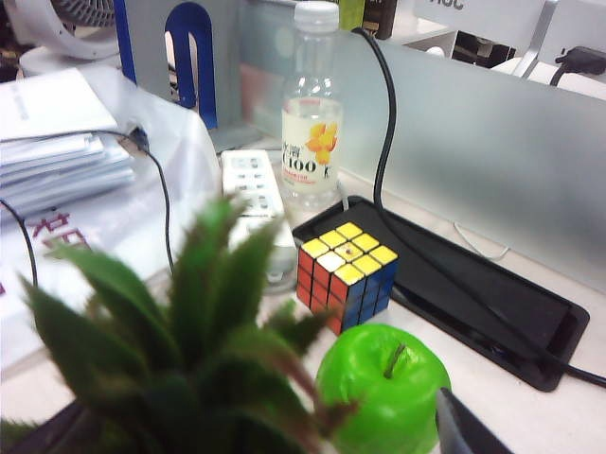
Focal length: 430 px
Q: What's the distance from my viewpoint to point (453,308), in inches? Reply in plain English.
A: Point (453,308) has a depth from the camera of 14.4in.
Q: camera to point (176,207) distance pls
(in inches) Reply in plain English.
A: The camera is separated from point (176,207) by 15.2in.
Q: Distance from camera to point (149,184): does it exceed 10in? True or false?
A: True
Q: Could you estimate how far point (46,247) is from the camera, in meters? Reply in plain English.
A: The camera is separated from point (46,247) by 0.359m.
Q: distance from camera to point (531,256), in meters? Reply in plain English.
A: The depth of point (531,256) is 0.442m.
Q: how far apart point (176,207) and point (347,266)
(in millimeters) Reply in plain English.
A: The vector from point (176,207) to point (347,266) has a length of 167mm.
